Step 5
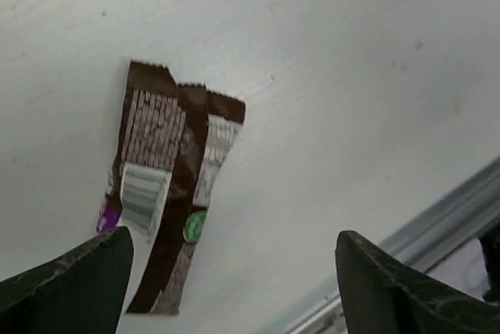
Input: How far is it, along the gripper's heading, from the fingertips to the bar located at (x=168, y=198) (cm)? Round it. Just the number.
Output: 4
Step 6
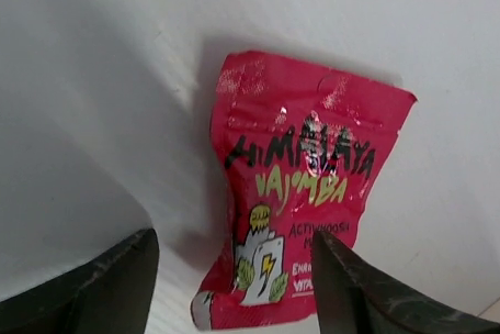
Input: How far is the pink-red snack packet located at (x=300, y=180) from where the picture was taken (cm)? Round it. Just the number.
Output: 16
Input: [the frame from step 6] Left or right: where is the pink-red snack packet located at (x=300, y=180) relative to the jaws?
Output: right
